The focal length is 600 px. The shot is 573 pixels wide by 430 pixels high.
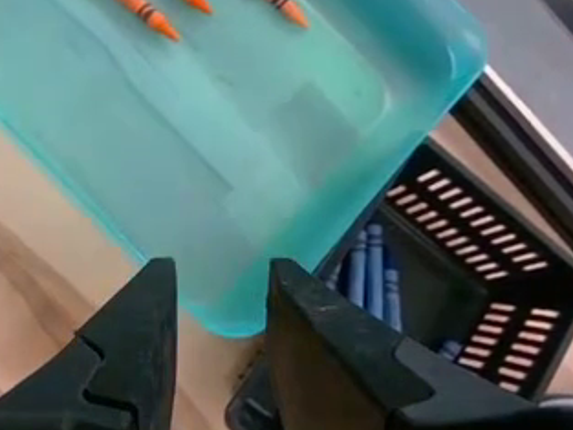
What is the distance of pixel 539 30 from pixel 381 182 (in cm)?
145.5

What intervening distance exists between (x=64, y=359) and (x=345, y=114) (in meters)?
0.28

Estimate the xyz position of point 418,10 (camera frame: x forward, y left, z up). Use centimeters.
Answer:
(29.9, -6.2, 9.9)

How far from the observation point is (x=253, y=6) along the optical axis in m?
0.32

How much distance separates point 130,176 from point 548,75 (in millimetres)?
1445

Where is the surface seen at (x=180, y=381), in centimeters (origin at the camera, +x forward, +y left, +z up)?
(28.0, 5.1, -7.8)

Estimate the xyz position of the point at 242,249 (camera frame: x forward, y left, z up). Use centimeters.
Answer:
(29.8, 2.3, -1.7)

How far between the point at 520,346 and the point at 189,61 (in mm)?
211

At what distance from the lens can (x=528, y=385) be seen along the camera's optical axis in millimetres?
287

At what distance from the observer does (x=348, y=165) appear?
1.056ft

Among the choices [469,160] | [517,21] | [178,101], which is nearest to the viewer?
[178,101]

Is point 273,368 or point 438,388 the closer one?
point 438,388

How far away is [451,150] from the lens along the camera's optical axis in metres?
0.35

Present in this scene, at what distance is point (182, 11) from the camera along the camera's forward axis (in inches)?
11.96

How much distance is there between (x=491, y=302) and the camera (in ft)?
1.10

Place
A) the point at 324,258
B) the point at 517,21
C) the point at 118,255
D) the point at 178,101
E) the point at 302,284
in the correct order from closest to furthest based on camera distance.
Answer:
1. the point at 302,284
2. the point at 324,258
3. the point at 118,255
4. the point at 178,101
5. the point at 517,21

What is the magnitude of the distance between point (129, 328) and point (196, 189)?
223mm

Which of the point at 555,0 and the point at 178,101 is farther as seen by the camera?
the point at 555,0

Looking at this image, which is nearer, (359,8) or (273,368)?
(273,368)

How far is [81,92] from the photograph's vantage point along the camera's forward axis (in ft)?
0.92

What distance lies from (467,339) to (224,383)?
0.421 feet

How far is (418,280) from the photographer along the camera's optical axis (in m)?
0.33

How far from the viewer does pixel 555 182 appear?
35.2 cm
